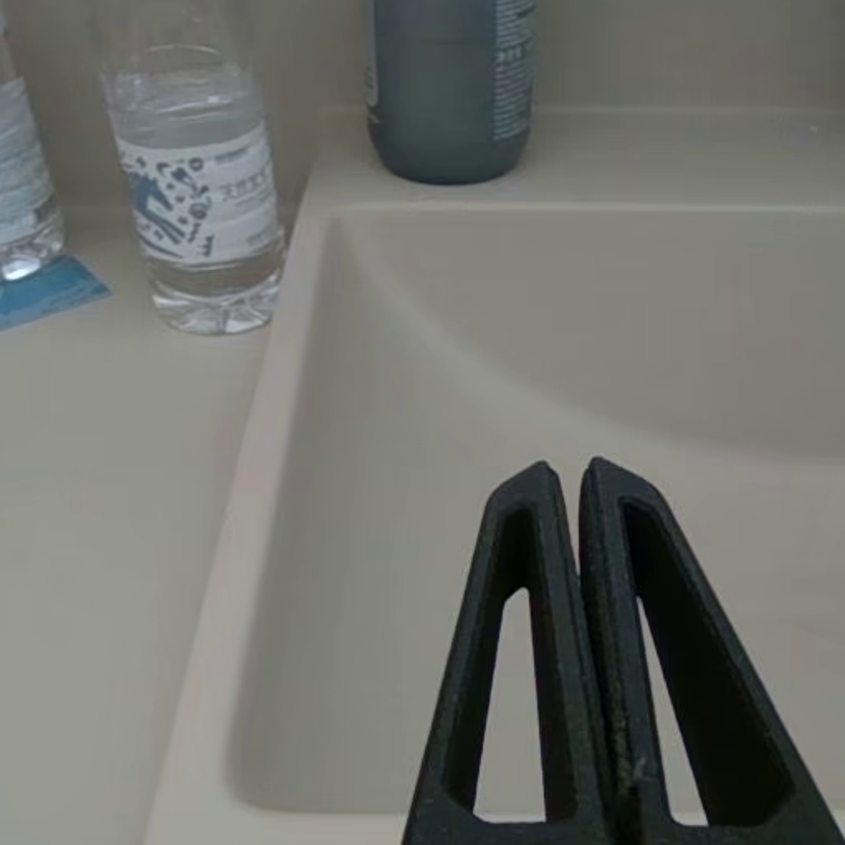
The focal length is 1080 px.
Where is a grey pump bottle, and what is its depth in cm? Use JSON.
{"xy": [462, 124], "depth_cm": 45.8}
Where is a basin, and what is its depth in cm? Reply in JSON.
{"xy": [784, 315], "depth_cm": 48.6}
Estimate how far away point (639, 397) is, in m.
0.50
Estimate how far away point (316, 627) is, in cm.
30.6
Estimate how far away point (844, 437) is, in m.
0.51
